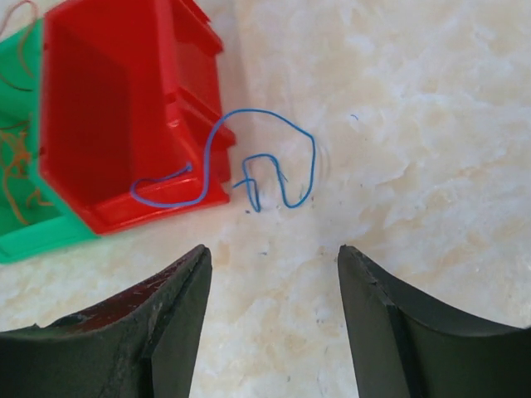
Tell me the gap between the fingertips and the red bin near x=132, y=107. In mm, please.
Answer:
About 257 millimeters
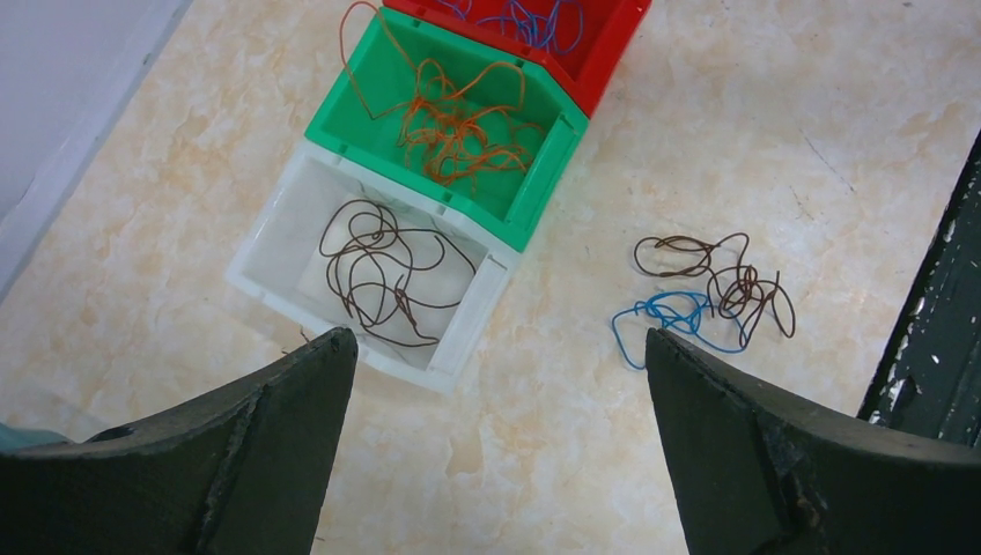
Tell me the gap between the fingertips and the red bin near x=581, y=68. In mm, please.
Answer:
About 306 millimeters
